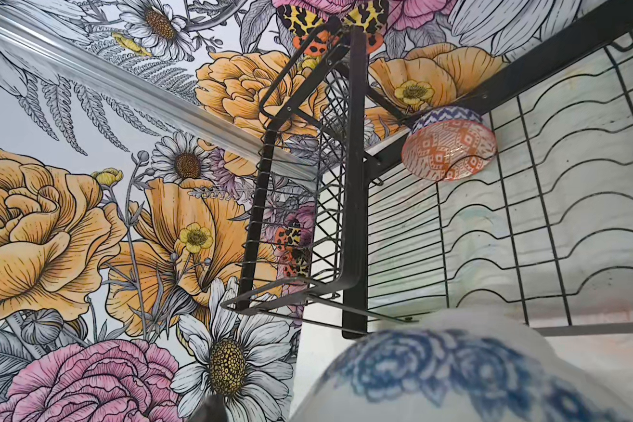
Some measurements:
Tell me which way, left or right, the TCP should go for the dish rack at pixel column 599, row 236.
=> right
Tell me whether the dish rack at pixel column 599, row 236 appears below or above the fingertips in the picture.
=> above
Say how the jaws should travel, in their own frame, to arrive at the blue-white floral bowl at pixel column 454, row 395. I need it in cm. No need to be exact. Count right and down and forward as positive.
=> (+3, -2, -1)
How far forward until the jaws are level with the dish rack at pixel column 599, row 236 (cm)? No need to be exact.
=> 21
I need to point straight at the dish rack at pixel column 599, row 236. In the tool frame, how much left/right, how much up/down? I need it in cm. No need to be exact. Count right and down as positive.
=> (+26, +6)
